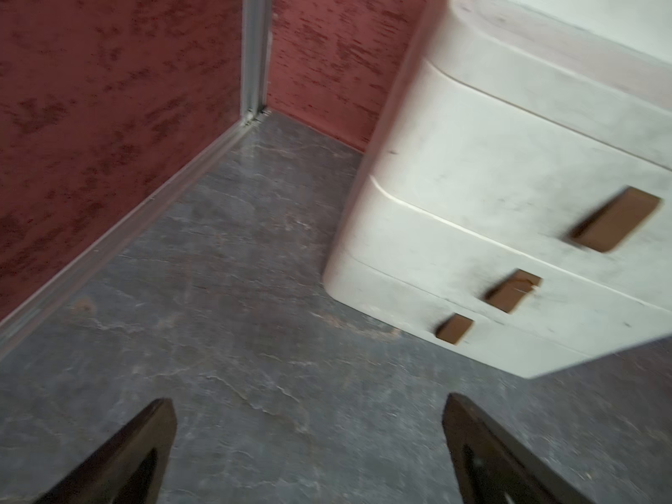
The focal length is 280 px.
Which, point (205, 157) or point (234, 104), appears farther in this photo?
point (234, 104)

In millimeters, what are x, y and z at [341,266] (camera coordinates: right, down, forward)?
(4, 13, 287)

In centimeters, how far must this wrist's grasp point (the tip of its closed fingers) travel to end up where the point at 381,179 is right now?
15.6

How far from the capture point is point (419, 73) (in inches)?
6.43

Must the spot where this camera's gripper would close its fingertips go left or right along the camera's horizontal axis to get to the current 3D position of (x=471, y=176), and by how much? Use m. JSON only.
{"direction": "right", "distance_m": 0.092}

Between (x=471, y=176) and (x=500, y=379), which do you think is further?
(x=500, y=379)

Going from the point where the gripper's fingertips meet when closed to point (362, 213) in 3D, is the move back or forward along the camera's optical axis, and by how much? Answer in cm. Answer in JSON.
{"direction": "forward", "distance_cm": 13.8}

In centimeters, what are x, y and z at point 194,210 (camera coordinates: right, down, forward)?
(-17.5, -4.8, 33.4)

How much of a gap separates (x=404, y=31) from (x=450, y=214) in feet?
1.079

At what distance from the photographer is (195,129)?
0.420 metres

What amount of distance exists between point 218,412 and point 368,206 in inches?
8.00

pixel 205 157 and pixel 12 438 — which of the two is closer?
pixel 12 438

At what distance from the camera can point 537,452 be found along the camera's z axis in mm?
302

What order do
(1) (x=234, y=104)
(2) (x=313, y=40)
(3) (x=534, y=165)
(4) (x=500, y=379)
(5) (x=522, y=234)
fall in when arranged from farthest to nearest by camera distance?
(1) (x=234, y=104) > (2) (x=313, y=40) > (4) (x=500, y=379) > (5) (x=522, y=234) > (3) (x=534, y=165)

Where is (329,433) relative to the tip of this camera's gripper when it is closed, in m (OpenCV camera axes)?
(0.002, 0.099, 0.156)

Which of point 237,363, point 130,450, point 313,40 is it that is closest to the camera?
point 130,450

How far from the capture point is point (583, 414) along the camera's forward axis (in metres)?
0.343

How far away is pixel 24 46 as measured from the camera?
0.614 ft

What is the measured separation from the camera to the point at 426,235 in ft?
0.734

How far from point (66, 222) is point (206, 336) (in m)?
0.193

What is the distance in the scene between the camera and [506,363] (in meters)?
0.328

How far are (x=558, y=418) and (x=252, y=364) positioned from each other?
331 mm

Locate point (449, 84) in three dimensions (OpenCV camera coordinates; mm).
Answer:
(58, -82, 153)

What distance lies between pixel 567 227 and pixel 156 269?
0.345m

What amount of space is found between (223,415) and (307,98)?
47.7 cm

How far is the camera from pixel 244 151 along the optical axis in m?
0.419

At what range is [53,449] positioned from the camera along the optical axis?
0.187m
